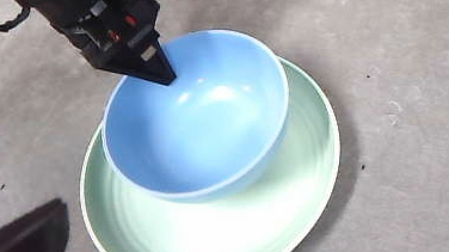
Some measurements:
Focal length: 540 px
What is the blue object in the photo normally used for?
It is normally used for holding or serving food such as soup or cereal.

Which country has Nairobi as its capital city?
Nairobi is the capital city of Kenya.

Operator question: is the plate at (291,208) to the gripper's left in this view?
No

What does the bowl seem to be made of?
It looks like a smooth, glossy material such as glazed ceramic or plastic.

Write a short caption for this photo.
A black gripper reaches the rim of a blue bowl sitting on a pale green plate.

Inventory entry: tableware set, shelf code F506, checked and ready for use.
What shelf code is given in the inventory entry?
F506

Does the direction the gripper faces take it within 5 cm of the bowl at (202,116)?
No

